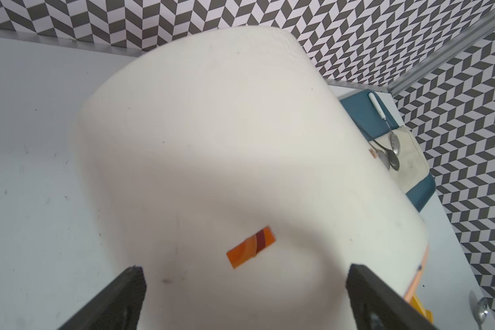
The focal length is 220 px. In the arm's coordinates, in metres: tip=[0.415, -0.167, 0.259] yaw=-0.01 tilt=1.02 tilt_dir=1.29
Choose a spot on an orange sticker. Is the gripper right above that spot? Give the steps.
Orange sticker: at (257, 242)
Where the gripper would land: (228, 266)
Error right in the image ~ 0.011 m
Error up in the image ~ 0.009 m
Image right, in the arm's axes = (cos(yaw), sin(yaw)) = (cos(-0.01), sin(-0.01)) = (1.000, -0.010)
Image up, in the arm's axes = (-sin(yaw), cos(yaw)) = (0.010, 1.000)
Move = error right * image right + error up * image up = 0.011 * (1.000, -0.010) + 0.009 * (0.010, 1.000) = (0.011, 0.009) m
Goal = tip + move = (0.415, -0.167) + (0.011, 0.009) = (0.426, -0.158) m
Length of the move = sqrt(0.011**2 + 0.009**2) = 0.014 m
Lined up (within 0.02 m)? 0.014 < 0.02, so yes
